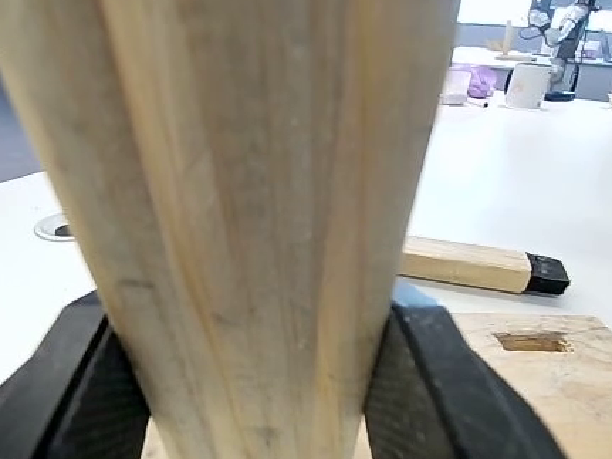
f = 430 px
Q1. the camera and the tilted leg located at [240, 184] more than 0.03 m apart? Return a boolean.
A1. True

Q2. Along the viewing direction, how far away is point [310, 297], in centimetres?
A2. About 6.0 cm

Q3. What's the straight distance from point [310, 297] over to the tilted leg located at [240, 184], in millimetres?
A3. About 20 mm

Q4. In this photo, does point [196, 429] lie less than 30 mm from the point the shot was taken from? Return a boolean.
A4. False

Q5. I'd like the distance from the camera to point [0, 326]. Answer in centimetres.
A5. About 20.5 cm

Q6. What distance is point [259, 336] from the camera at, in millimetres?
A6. About 63 mm

